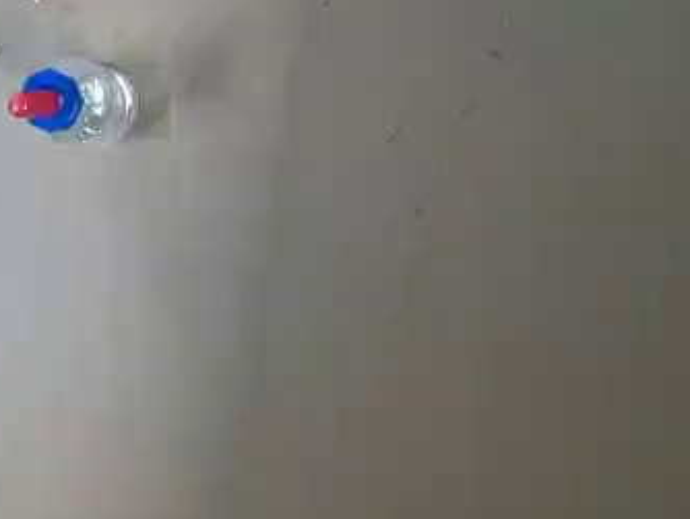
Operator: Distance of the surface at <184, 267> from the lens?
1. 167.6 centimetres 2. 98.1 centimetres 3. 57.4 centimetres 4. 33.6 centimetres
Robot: 3. 57.4 centimetres
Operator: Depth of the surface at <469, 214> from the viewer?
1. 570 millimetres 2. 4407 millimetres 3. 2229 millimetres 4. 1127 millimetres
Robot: 1. 570 millimetres
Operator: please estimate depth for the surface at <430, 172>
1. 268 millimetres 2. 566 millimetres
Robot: 2. 566 millimetres
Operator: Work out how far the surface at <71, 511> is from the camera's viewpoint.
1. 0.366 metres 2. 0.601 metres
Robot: 2. 0.601 metres
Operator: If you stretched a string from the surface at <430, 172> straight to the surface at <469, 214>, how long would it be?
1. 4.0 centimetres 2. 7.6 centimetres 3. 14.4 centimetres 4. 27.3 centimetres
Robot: 1. 4.0 centimetres
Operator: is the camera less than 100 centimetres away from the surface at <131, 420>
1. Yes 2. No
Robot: 1. Yes
